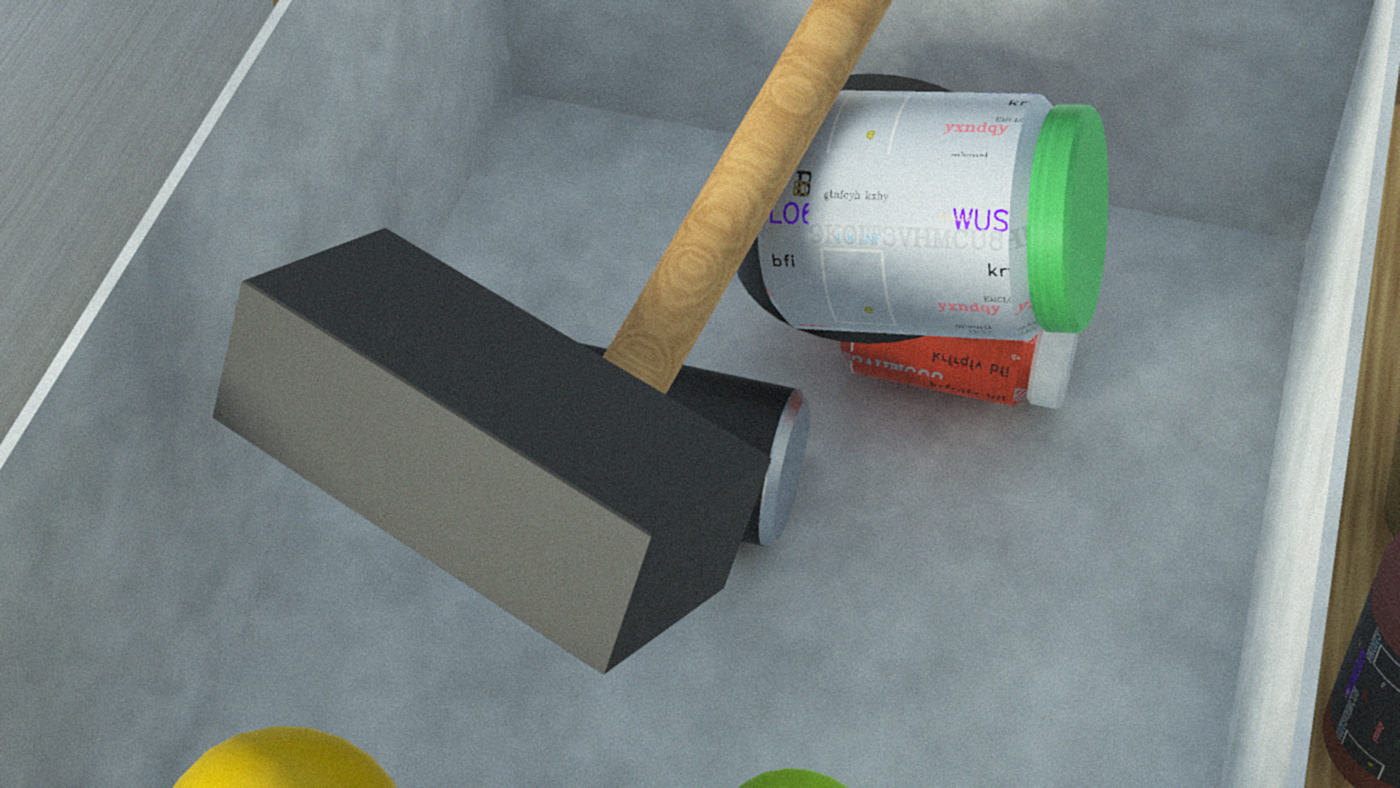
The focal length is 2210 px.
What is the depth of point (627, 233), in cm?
104.1
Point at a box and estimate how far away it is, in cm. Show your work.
Pixel: (489, 443)
Edge pixels: (238, 298), (723, 587)
Size in the image = sqrt((723 - 238)^2 + (587 - 298)^2) = 565 px
Real size ≈ 18.3 cm
Distance = focal length * real size / size in the image = 2210 * 18.3 / 565 = 71.6 cm
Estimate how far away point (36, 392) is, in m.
0.699
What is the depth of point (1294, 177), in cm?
100.3
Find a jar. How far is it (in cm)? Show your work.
Pixel: (943, 217)
Edge pixels: (776, 203), (1107, 221)
Size in the image = sqrt((1107 - 776)^2 + (221 - 203)^2) = 331 px
Real size ≈ 12.6 cm
Distance = focal length * real size / size in the image = 2210 * 12.6 / 331 = 84.1 cm
